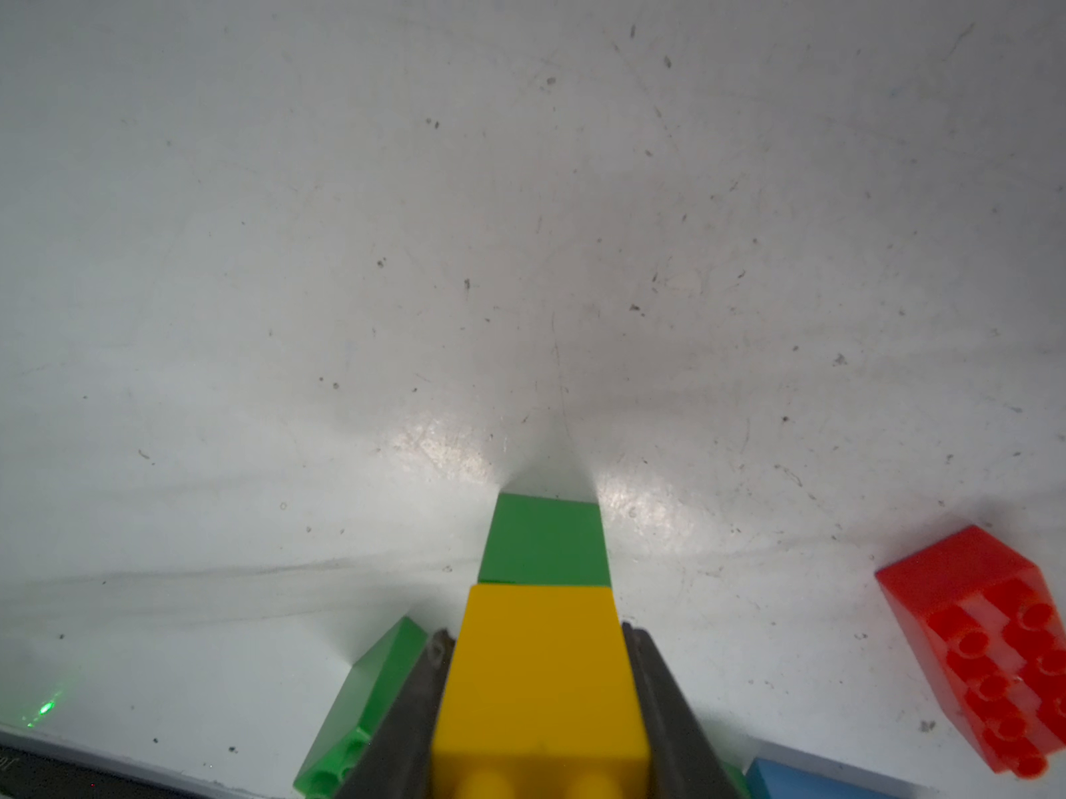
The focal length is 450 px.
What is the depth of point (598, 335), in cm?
12.3
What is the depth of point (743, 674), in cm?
15.2
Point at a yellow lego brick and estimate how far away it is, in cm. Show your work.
Pixel: (538, 734)
Edge pixels: (444, 691), (635, 691)
Apparent size = 635 - 444 = 191 px
True size ~ 3.0 cm
Depth = focal length * true size / apparent size = 450 * 3.0 / 191 = 7.1 cm
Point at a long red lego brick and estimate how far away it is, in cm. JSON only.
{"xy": [969, 597], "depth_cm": 12.1}
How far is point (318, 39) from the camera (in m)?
0.107
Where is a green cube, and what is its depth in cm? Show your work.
Pixel: (547, 547)
Edge pixels: (488, 537), (604, 544)
Apparent size = sqrt((604 - 488)**2 + (544 - 537)**2) = 116 px
True size ~ 3.2 cm
Depth = focal length * true size / apparent size = 450 * 3.2 / 116 = 12.4 cm
